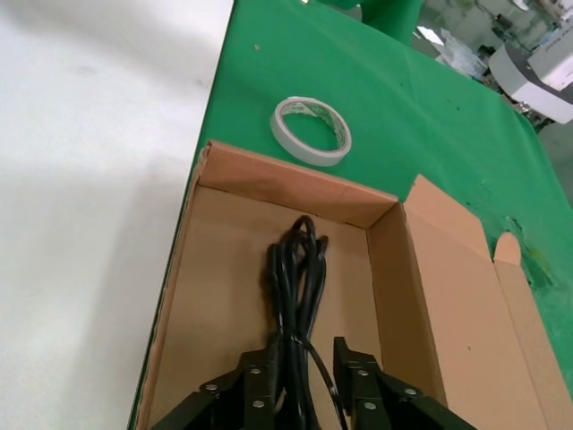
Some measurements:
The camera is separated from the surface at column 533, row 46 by 148 inches.
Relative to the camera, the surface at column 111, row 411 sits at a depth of 8 inches.
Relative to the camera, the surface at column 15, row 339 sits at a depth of 7 inches.
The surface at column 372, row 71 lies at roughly 21 inches from the camera.
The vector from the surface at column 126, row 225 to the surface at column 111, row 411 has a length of 5 inches.
